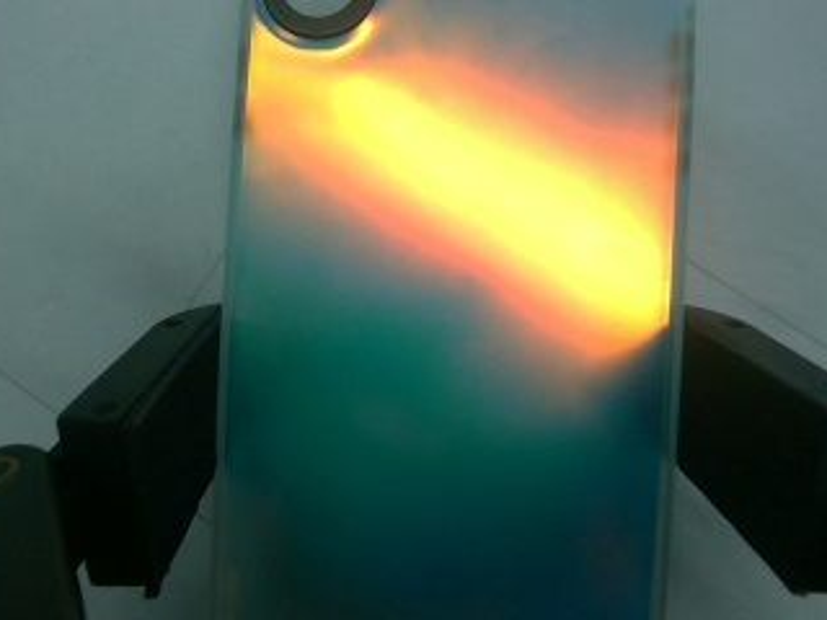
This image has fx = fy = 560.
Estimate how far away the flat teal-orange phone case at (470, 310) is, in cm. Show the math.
Physical span: about 6.7 cm
Edges: (226, 303), (678, 316)
Span in pixels = sqrt((678 - 226)^2 + (316 - 303)^2) = 452 px
Depth = focal length * physical span / span in pixels = 560 * 6.7 / 452 = 8.3 cm
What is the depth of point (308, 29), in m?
0.085
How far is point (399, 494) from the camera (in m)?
0.081
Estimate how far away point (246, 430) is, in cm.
8.3
